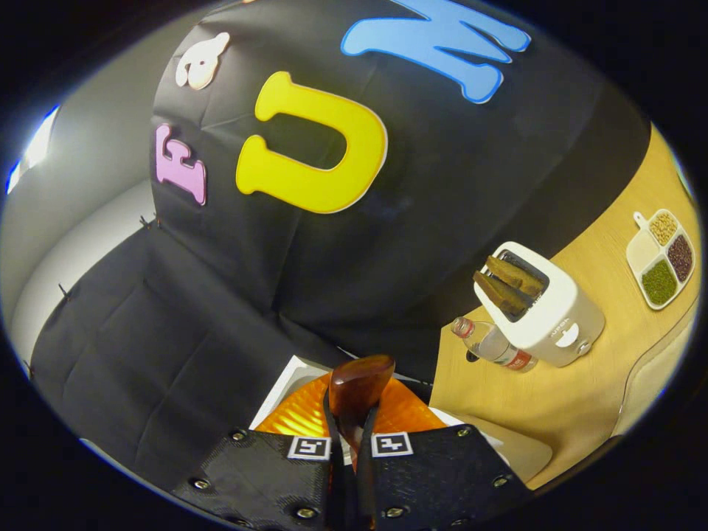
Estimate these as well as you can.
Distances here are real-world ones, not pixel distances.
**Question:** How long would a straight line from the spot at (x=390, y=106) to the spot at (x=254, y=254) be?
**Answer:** 0.566 meters

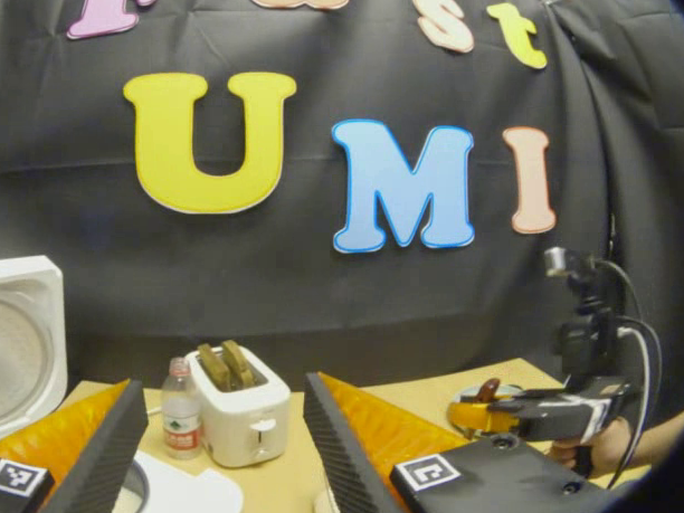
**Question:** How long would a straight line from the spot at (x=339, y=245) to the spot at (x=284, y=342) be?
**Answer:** 0.282 meters

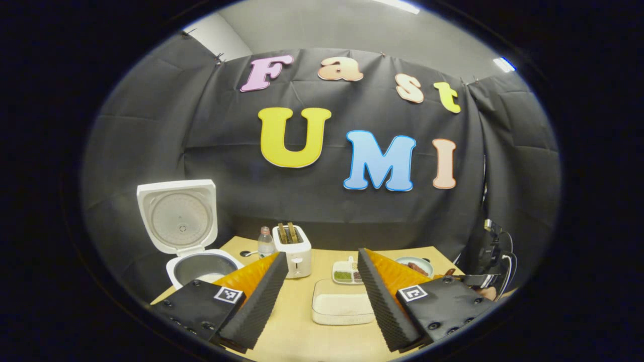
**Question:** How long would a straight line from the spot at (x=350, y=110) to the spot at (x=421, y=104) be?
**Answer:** 0.439 meters

